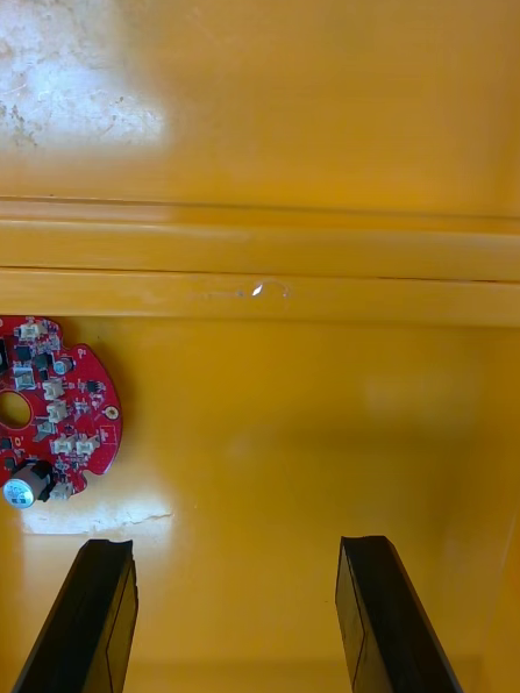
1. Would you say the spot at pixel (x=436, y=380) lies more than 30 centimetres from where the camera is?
No.
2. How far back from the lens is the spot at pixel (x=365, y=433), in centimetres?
The camera is 23.9 centimetres from the spot at pixel (x=365, y=433).
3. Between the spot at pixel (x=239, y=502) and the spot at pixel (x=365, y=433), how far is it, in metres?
Somewhere around 0.077 metres.
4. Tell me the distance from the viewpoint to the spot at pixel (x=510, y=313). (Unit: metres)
About 0.154 metres from the camera.
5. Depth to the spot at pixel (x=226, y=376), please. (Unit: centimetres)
It's 22.3 centimetres away.
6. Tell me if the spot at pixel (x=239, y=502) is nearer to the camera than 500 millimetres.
Yes.
